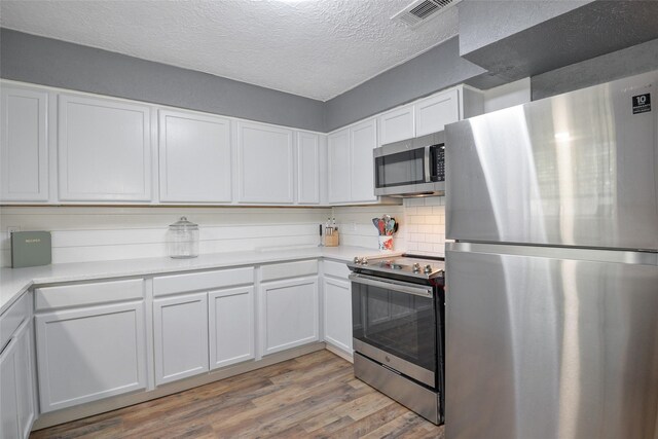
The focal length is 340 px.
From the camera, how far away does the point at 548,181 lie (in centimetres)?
134

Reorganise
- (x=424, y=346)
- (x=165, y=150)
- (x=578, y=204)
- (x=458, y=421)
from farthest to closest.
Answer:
(x=165, y=150) → (x=424, y=346) → (x=458, y=421) → (x=578, y=204)

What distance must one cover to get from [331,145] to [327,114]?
0.33 metres

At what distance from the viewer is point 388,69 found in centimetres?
280

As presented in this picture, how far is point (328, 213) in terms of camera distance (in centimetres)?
391

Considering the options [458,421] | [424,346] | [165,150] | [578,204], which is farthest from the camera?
[165,150]

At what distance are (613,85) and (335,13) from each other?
1.48 m

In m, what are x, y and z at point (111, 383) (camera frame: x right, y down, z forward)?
(-1.38, 1.05, 2.15)

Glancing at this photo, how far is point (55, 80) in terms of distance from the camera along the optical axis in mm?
2264

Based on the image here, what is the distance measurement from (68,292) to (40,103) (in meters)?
1.26

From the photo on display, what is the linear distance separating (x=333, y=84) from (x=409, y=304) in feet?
6.83

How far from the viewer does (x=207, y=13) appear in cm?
201

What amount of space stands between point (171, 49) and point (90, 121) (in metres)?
0.76

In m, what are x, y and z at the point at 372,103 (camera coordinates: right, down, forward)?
(0.38, -1.02, 2.96)

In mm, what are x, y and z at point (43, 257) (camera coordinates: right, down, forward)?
(-2007, 268, 2375)

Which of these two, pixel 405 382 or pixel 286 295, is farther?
pixel 286 295

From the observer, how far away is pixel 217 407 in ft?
7.33

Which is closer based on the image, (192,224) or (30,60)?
(30,60)

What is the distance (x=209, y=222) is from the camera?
10.2 ft

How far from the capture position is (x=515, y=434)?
143 cm

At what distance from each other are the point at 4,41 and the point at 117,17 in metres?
0.78

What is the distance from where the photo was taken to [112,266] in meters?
2.35

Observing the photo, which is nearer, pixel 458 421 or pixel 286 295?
pixel 458 421
